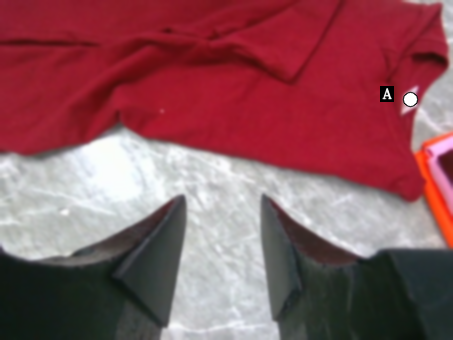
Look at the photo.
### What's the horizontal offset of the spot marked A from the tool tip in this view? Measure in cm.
Right by 20.6 cm.

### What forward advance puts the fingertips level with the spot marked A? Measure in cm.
18.1 cm.

